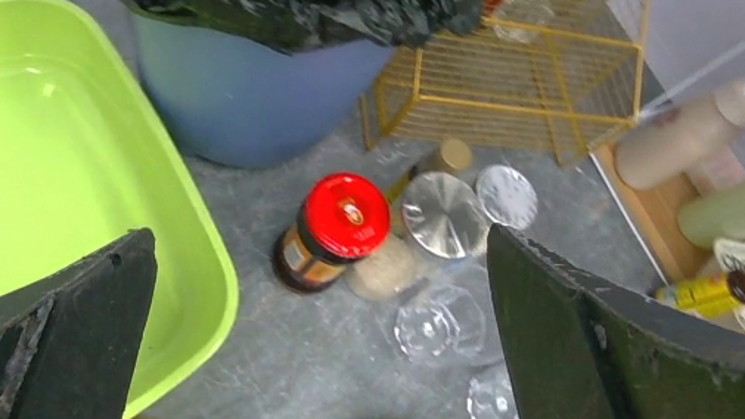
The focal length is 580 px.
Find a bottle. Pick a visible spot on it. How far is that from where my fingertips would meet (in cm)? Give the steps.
Where the fingertips would meet: pixel (318, 241), depth ~ 14.9 cm
Bottle: pixel (688, 133), depth ~ 61.7 cm
Forward = object depth - fingertip depth = 61.7 - 14.9 = 46.8 cm
Right of the fingertips ~ 39.0 cm
Down from the fingertips ~ -5.3 cm
Straight-line distance = sqrt(forward**2 + right**2 + down**2) = sqrt(46.8**2 + 39.0**2 + (-5.3)**2) = 61.2 cm
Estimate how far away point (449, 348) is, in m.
0.551
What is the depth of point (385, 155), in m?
0.630
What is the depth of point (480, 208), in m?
0.445
